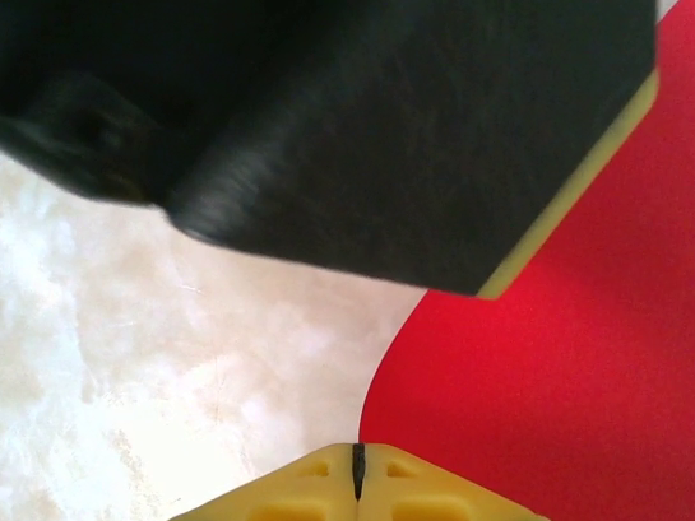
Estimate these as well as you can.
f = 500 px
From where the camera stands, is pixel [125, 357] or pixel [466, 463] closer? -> pixel [466, 463]
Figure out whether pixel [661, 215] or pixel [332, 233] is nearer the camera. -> pixel [332, 233]
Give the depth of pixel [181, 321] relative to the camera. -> 15.9 cm
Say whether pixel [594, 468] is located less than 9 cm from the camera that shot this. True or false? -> false
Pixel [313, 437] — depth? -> 14.2 cm
